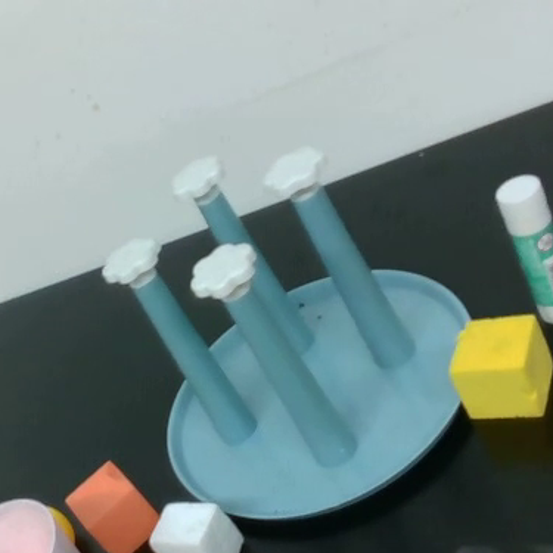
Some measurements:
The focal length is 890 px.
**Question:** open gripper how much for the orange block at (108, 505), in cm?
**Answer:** About 4.2 centimetres, judging by the image.

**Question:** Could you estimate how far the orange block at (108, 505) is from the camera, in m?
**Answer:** It's about 0.432 metres away.

